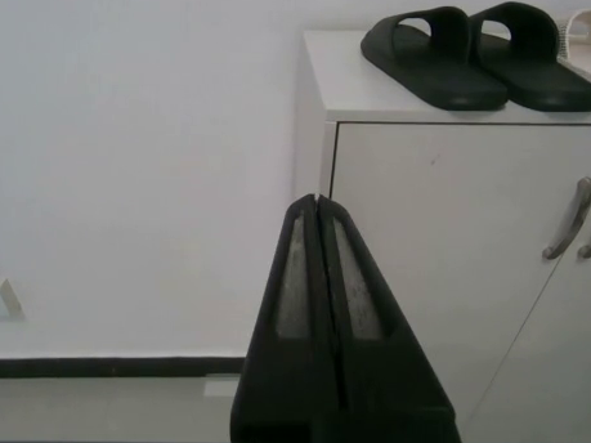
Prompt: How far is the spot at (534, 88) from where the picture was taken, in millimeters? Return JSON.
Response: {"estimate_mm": 321}

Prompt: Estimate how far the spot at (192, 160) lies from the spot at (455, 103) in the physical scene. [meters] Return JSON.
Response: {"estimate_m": 0.413}

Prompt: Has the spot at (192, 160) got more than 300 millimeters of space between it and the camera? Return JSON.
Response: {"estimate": true}

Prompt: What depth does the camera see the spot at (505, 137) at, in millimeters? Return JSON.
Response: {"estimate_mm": 329}

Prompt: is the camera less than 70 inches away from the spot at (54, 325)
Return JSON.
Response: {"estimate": true}

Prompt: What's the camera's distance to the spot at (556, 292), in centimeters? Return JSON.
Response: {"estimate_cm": 44.9}

